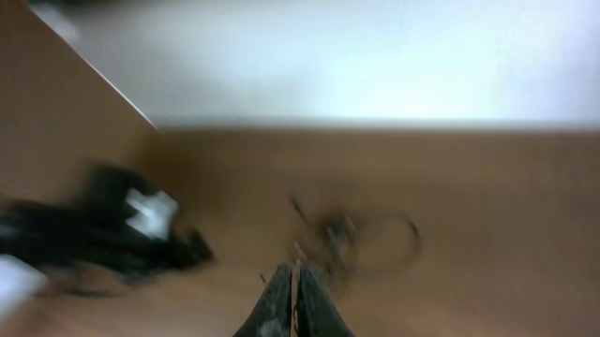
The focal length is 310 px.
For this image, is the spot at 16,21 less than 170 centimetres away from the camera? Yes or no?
yes
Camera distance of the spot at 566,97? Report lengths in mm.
I'd estimate 582 millimetres.
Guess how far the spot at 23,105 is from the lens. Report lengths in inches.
It's roughly 29.9 inches from the lens.
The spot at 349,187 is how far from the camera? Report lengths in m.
Looks like 0.681 metres.
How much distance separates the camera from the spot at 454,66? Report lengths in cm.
Approximately 59.2 centimetres.
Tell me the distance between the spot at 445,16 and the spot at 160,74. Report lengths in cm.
73.4 centimetres
